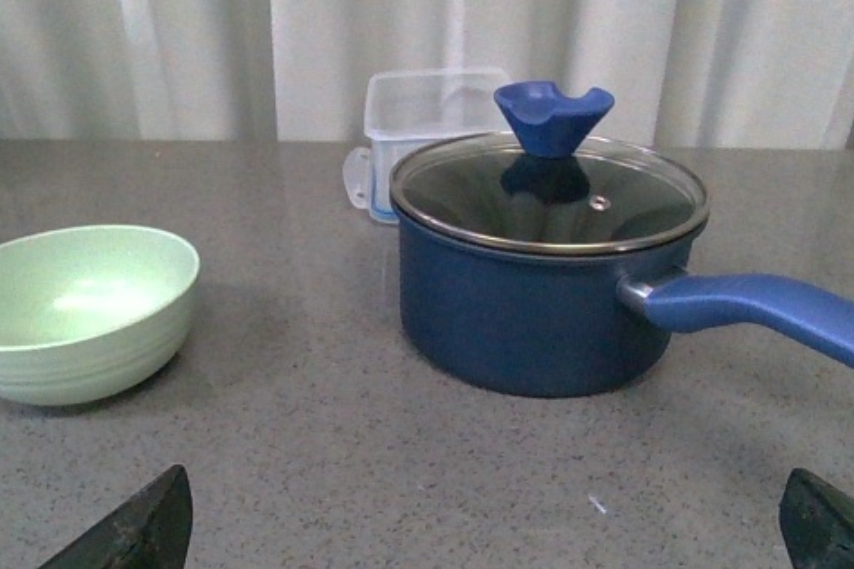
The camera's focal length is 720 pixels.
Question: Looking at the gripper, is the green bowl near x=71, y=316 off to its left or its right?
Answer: Pretty sure it's left.

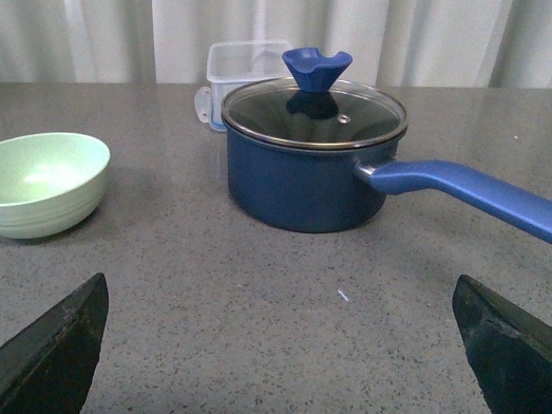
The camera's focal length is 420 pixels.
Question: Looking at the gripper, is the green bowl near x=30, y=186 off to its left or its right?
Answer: Pretty sure it's left.

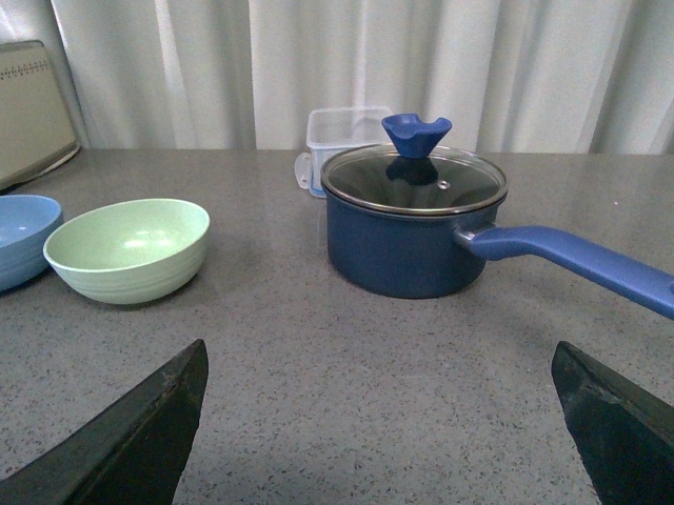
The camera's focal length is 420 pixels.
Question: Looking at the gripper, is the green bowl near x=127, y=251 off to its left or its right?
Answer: Pretty sure it's left.

